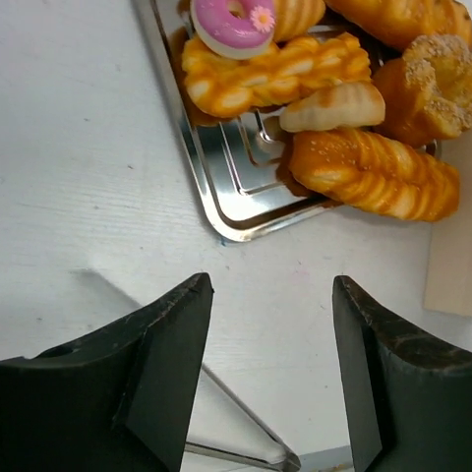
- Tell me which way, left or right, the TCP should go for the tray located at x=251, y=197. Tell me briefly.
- Easy: left.
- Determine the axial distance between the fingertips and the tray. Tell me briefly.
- Around 18.8 cm forward.
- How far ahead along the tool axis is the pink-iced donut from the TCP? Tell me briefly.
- Around 23.6 cm to go.
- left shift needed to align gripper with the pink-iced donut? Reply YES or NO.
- YES.
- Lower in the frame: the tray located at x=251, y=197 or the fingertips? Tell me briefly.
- In the frame, the fingertips appear lower than the tray located at x=251, y=197.
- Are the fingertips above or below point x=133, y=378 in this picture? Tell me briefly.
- The fingertips appear above point x=133, y=378 in the picture.
